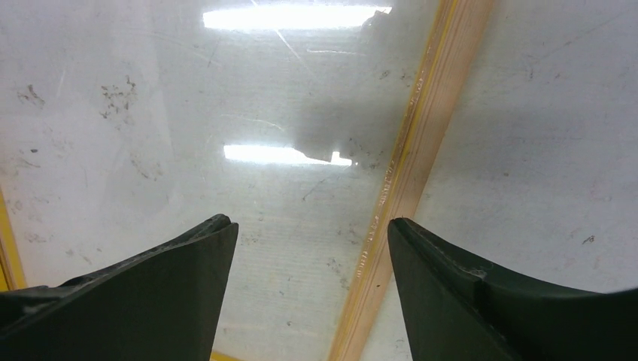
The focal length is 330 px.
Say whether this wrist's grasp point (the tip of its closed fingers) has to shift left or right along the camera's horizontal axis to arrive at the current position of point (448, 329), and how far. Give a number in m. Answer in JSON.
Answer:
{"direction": "right", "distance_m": 0.038}

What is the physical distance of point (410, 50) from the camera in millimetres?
166

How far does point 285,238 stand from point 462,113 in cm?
13.8

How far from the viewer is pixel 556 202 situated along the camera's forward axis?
0.182 metres

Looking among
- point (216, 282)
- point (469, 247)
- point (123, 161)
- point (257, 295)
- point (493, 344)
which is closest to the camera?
point (493, 344)

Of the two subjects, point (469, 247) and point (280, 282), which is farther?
point (280, 282)

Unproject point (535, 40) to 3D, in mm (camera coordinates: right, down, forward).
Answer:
(104, -67, 154)

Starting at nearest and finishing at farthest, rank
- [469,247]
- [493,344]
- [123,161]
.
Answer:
1. [493,344]
2. [469,247]
3. [123,161]

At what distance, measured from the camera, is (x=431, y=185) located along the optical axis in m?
0.193

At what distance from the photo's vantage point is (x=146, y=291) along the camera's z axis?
0.075 metres

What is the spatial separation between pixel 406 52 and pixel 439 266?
0.388ft

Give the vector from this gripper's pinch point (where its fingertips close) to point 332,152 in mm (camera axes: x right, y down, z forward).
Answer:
(13, -35, 48)

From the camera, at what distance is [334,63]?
0.579 feet

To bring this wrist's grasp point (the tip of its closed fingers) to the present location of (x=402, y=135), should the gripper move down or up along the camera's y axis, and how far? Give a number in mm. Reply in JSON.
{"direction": "up", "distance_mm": 43}

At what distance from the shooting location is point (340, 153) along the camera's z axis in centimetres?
19.6

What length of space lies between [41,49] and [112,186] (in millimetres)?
99

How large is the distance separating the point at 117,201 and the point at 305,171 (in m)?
0.152

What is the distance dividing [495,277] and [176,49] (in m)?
0.196

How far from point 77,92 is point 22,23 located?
0.049 m

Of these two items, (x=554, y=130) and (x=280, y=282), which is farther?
(x=280, y=282)

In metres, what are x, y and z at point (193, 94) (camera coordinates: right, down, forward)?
(-0.075, -0.053, 0.199)

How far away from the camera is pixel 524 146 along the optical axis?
0.571ft

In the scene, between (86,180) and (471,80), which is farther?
(86,180)

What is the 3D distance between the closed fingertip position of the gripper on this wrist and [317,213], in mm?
68

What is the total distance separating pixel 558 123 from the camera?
0.166 metres

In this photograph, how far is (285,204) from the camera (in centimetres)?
21.9

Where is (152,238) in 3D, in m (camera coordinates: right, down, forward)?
(-0.129, 0.046, 0.255)
